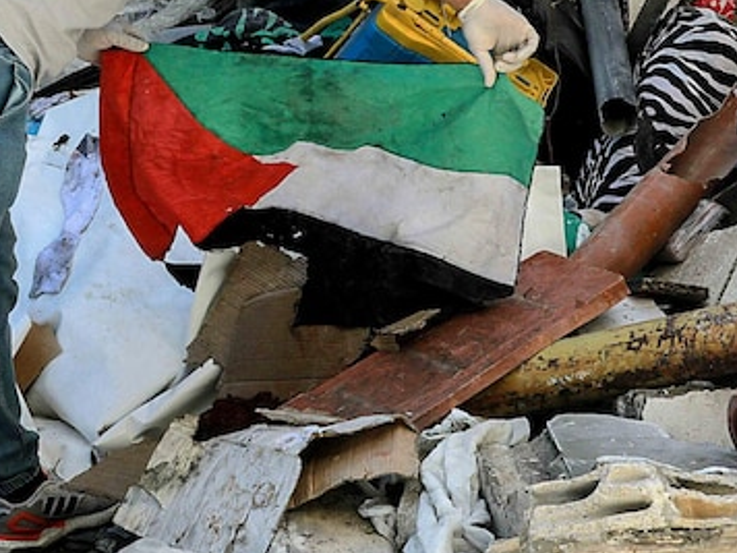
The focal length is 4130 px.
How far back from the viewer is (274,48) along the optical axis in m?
11.4

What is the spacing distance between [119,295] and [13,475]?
1541 mm

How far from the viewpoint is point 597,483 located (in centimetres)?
748

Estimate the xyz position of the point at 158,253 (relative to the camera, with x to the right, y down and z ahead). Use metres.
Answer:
(-0.48, -0.05, 9.38)

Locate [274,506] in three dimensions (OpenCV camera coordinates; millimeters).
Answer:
(-182, 444, 7996)

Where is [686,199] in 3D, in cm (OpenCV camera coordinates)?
(81, -20, 1056)

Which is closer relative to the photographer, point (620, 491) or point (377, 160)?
point (620, 491)

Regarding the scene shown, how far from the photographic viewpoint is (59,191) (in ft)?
37.7

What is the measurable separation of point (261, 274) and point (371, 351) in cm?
32

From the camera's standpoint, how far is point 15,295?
888 centimetres

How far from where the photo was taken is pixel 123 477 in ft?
29.4

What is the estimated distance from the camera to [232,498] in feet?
26.9

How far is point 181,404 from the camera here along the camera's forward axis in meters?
9.46

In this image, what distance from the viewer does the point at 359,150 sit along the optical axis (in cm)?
928

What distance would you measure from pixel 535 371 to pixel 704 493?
1.68m

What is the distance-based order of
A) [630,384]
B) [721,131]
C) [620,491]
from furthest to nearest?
[721,131], [630,384], [620,491]

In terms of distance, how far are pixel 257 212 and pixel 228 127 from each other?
0.66ft

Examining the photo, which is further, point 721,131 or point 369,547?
point 721,131

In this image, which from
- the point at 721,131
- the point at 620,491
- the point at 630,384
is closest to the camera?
the point at 620,491

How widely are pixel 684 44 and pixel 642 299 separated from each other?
230cm

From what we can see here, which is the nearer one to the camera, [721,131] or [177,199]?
[177,199]

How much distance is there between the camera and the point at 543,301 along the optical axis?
942cm

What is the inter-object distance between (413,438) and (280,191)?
4.10ft
